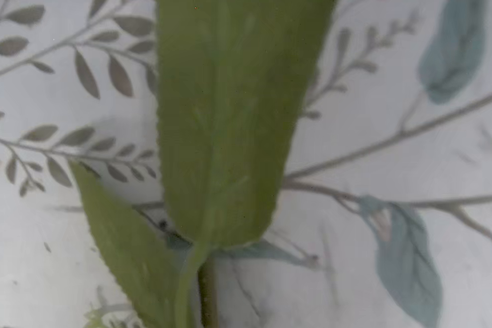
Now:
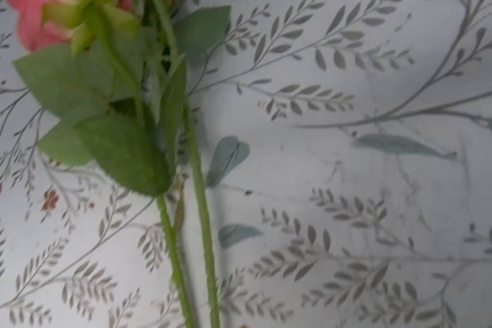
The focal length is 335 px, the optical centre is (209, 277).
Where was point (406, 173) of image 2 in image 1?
[248, 291]
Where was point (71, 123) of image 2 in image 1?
out of view
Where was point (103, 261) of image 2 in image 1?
out of view
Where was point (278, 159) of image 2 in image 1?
[45, 271]
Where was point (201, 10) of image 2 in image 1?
out of view
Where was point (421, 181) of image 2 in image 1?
[271, 304]
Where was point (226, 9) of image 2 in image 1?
out of view
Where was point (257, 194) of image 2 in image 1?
out of view
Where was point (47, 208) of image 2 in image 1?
out of view
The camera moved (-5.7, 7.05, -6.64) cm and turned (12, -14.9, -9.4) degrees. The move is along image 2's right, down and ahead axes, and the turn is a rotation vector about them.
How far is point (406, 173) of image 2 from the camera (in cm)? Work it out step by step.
In image 1: (248, 291)
Lens distortion: small, but non-square pixels can throw off triangulation
Estimated depth ≈ 15.1 cm
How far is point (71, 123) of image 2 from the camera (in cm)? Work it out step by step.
In image 1: out of view, so can't triangulate
Estimated depth ≈ 20.3 cm
